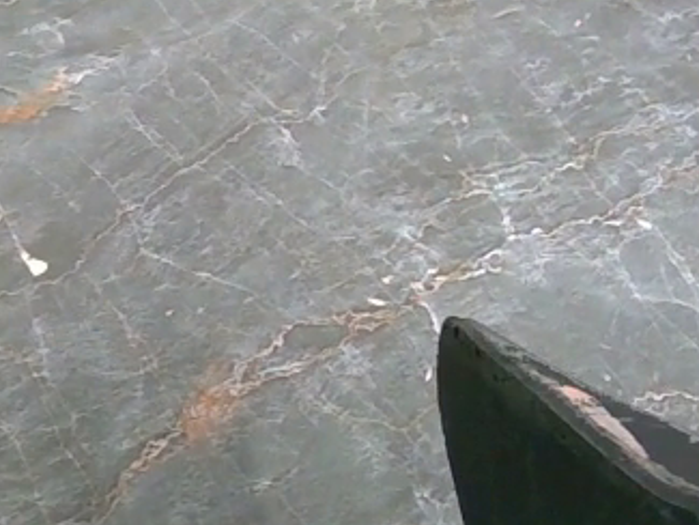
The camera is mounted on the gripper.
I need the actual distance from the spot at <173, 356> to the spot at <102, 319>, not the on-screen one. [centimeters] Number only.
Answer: 1.9
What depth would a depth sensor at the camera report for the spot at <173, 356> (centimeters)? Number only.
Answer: 21.8
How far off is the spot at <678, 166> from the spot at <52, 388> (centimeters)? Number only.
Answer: 18.2
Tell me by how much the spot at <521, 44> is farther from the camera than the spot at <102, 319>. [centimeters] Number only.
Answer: 7.3
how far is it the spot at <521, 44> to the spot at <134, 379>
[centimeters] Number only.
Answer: 15.8
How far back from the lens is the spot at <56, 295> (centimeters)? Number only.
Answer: 21.8
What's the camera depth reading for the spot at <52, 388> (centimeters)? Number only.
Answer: 20.7
